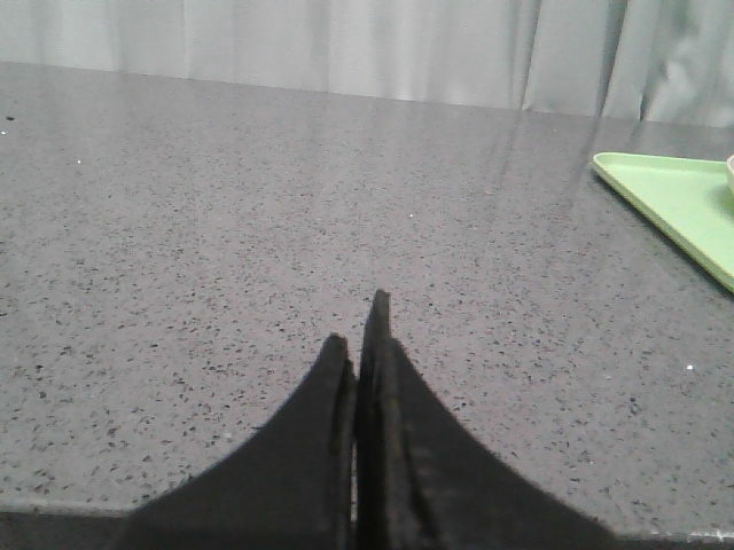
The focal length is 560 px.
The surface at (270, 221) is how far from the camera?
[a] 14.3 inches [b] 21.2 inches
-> a
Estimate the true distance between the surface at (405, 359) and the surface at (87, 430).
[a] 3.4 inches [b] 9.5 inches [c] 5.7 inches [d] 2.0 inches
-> c
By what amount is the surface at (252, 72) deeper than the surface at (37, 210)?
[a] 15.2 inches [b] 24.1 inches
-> a
